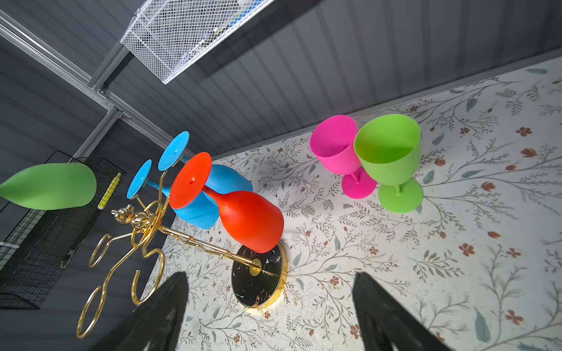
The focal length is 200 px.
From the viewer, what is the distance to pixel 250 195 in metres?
0.306

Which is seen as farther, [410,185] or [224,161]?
[224,161]

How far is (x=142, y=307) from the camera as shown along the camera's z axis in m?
0.071

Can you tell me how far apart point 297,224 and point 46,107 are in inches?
33.32

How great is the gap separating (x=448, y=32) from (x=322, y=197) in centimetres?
40.1

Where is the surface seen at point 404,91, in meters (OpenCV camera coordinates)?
(0.345, -0.190, 0.503)

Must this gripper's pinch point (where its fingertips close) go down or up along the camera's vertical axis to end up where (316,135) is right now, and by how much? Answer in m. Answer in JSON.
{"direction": "up", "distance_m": 0.112}

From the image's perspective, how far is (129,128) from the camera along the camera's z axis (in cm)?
80.6

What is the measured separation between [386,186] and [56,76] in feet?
3.382

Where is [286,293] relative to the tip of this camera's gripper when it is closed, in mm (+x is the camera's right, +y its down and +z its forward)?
(35, 193, 322)

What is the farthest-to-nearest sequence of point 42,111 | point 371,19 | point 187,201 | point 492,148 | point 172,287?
point 42,111 > point 371,19 > point 492,148 > point 187,201 > point 172,287

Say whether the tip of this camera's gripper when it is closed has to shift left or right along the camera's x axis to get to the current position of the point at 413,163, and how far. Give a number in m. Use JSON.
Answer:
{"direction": "right", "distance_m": 0.196}

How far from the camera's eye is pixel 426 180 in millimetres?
371

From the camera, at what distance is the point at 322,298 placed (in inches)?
14.70

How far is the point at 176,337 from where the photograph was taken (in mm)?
86

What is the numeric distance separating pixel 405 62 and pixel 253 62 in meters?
0.362

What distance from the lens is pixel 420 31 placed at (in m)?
0.395

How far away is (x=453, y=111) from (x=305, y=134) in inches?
13.66

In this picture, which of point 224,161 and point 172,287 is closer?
point 172,287

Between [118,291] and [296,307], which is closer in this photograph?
[296,307]

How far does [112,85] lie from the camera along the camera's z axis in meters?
0.706

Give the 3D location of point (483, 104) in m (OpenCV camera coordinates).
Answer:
(0.410, -0.121, 0.379)

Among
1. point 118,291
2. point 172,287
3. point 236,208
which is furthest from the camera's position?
point 118,291

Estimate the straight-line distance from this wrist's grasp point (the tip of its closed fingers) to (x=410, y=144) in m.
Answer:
0.302

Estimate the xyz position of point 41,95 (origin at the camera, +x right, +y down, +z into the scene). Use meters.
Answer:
(-0.720, -0.224, 0.618)

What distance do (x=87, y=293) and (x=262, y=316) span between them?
622 mm

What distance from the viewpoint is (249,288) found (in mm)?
451
